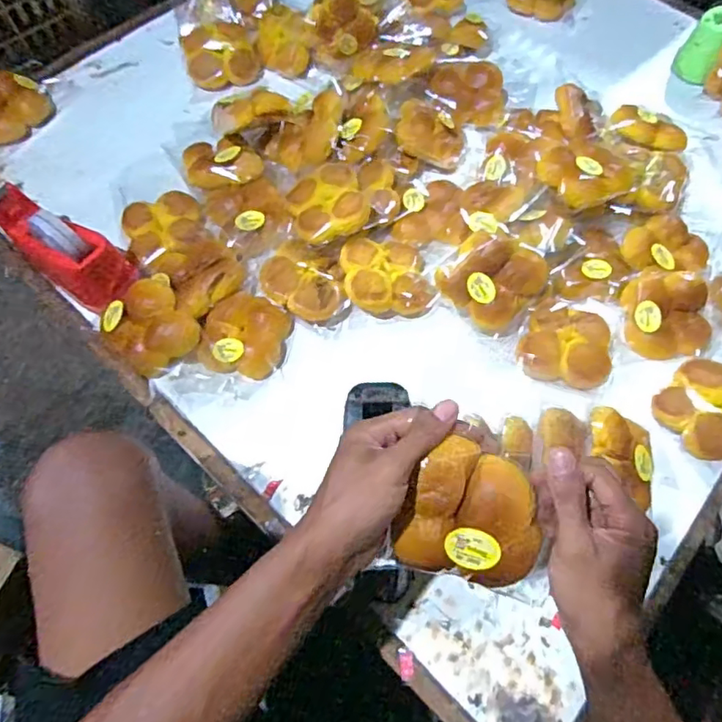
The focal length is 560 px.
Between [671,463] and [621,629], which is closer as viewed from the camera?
[621,629]

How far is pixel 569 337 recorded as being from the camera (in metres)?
0.68

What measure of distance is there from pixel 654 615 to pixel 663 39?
3.115ft

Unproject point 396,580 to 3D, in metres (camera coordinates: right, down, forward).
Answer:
(0.039, 0.228, 0.600)

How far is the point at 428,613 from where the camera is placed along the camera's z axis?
1.938ft

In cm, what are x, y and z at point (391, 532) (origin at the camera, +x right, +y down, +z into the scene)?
(2.4, 12.8, 42.8)

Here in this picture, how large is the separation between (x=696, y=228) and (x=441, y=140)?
1.296 ft

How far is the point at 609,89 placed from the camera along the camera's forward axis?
891 millimetres

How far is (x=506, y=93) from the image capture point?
2.872 ft

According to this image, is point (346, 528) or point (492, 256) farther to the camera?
point (492, 256)

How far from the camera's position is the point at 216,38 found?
893 mm

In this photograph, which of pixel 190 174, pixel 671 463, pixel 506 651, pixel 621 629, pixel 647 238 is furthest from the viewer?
pixel 190 174

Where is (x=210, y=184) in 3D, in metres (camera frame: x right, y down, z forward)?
(-0.212, -0.252, 0.806)

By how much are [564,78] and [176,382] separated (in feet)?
2.59

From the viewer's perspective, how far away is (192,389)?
71.4cm

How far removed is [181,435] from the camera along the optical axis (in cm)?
68.6

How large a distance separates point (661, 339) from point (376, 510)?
0.50 m

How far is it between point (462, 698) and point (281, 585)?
30.1 centimetres

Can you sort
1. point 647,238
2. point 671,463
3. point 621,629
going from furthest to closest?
point 647,238 → point 671,463 → point 621,629

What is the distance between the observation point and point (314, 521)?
0.37 m

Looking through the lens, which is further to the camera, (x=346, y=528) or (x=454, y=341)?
(x=454, y=341)

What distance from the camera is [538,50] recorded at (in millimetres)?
934

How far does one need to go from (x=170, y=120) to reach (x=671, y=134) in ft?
2.56
